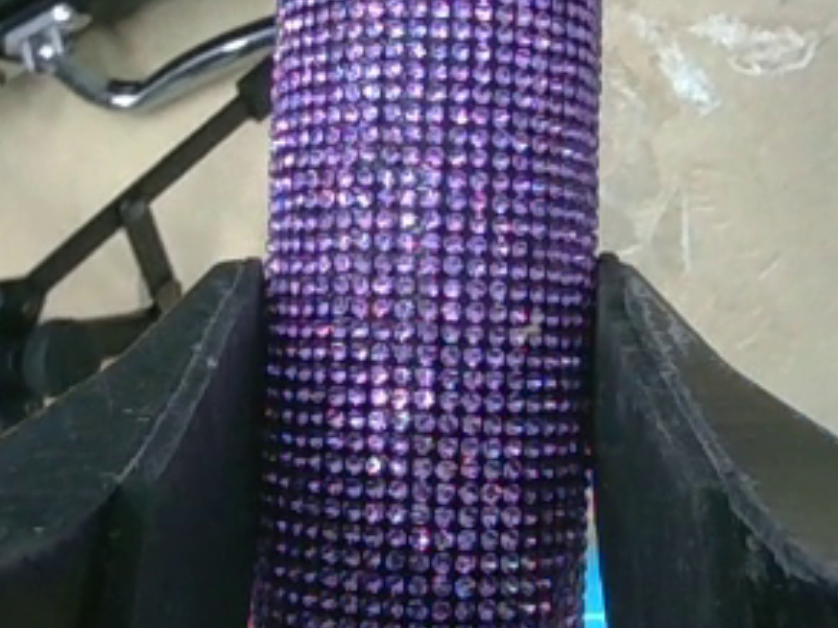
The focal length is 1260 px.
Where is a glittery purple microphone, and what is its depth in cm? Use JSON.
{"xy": [419, 583], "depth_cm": 12.3}
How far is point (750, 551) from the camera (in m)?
0.07
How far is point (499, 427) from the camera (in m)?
0.13
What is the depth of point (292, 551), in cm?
12.6
